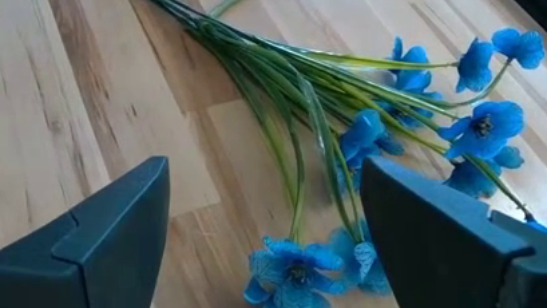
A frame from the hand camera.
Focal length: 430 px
**Question:** Am I to the right of the blue flower at (x=479, y=134), meaning I should slide left? (Y/N)
**Answer:** N.

**Question:** what depth is the blue flower at (x=479, y=134) at
Give it in meters. Just the number.
**Answer:** 0.189

